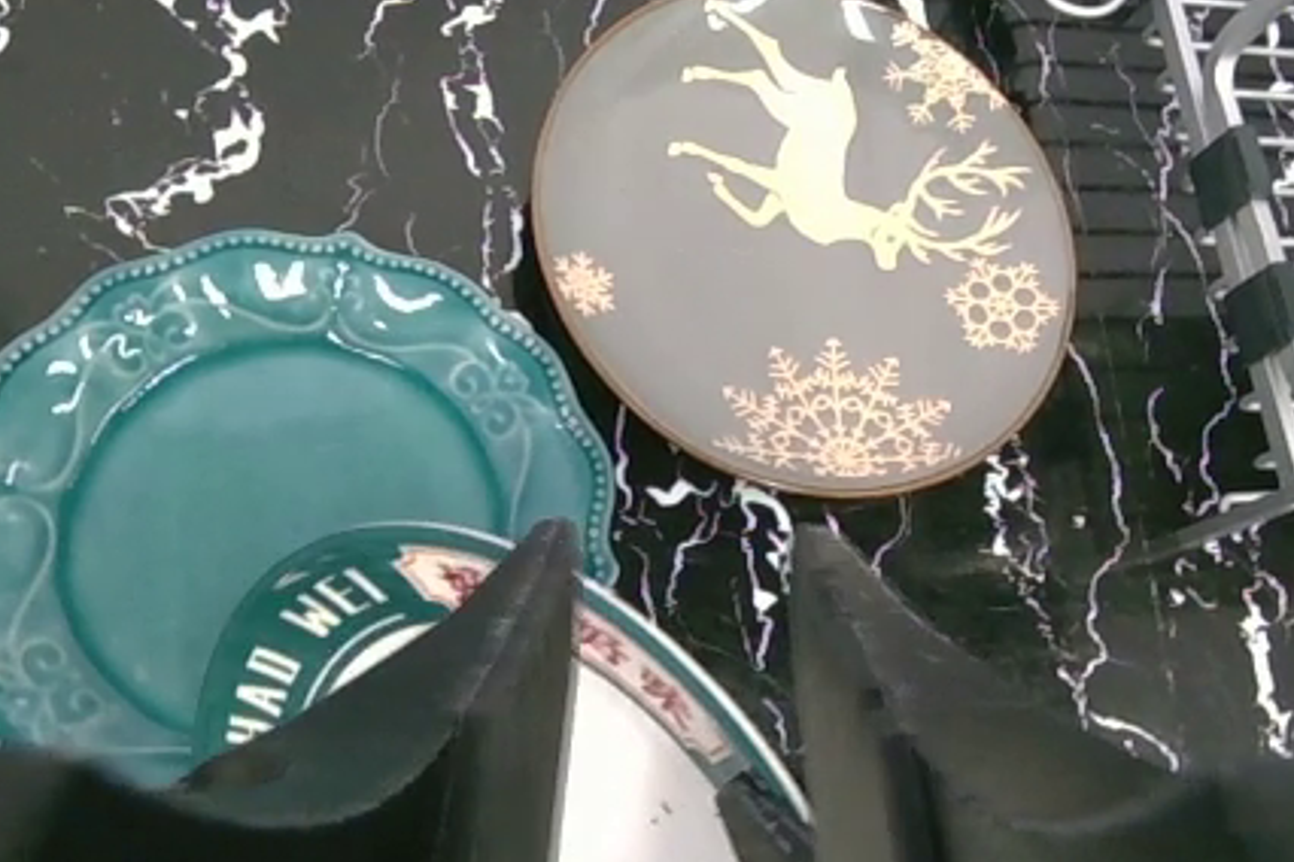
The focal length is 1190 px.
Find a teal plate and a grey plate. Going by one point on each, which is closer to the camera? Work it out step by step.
Teal plate: pixel (241, 396), depth ≈ 39.0 cm
Grey plate: pixel (809, 250), depth ≈ 45.5 cm
Depths: 39.0 < 45.5
Closer to the camera: teal plate
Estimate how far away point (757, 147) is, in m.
0.462
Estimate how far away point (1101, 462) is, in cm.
47.6
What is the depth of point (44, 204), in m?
0.404
